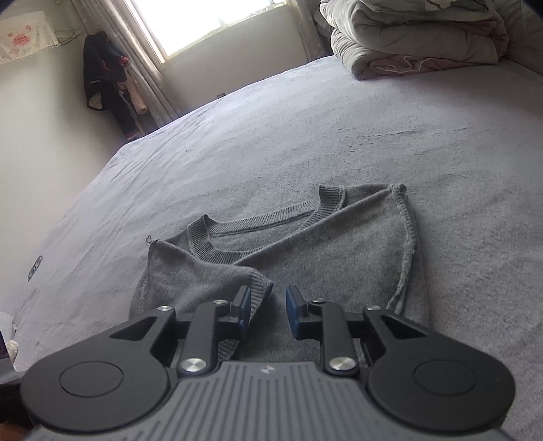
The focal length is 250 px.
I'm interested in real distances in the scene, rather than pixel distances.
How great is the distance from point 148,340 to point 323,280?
6.01 inches

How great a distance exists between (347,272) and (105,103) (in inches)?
103.47

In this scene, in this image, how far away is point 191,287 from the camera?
0.710ft

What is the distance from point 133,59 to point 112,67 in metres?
0.222

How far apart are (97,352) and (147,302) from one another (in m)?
0.222

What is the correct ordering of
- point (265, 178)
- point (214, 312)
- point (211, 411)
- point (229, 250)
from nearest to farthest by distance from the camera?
point (211, 411), point (214, 312), point (229, 250), point (265, 178)

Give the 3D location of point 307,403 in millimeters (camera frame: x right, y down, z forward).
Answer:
(9, 38, 46)

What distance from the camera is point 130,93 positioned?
1.837 meters

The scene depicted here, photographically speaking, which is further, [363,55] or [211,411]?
[363,55]

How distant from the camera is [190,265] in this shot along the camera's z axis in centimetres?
26.1

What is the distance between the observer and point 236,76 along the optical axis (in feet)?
6.589

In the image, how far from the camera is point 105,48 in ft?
4.809

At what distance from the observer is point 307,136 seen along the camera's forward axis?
0.410 meters

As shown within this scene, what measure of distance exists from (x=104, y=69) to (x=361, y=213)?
8.092 feet

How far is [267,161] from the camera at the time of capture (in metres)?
0.400

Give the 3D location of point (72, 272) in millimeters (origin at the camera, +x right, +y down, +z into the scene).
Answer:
(-454, 99, 450)

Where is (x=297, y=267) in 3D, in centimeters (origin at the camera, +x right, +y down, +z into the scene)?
(2.5, 3.2, 21.5)

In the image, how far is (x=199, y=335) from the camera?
2.78 inches

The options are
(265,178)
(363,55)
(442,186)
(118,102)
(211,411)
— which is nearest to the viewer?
(211,411)

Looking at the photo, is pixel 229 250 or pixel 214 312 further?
pixel 229 250

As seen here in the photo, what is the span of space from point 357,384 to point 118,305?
0.333 metres

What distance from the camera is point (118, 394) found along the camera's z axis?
42 mm

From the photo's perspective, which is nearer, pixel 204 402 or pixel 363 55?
pixel 204 402
